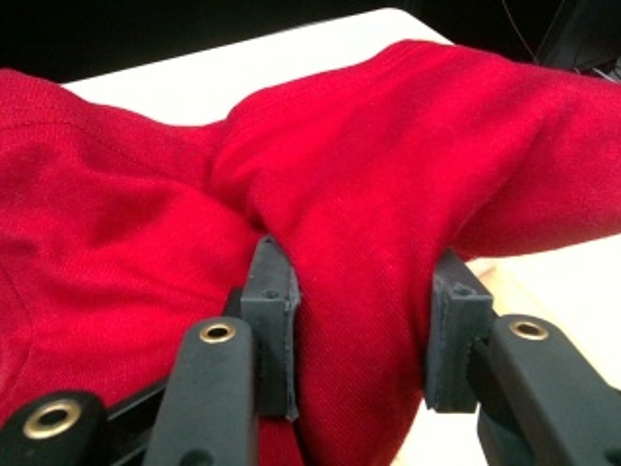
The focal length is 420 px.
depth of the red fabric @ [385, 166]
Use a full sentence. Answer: The estimated depth of the red fabric @ [385, 166] from the camera is 9.6 cm.
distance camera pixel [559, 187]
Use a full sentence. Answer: Pixel [559, 187] is at a depth of 9.4 cm.
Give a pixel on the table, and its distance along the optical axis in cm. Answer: [218, 88], 41.4 cm
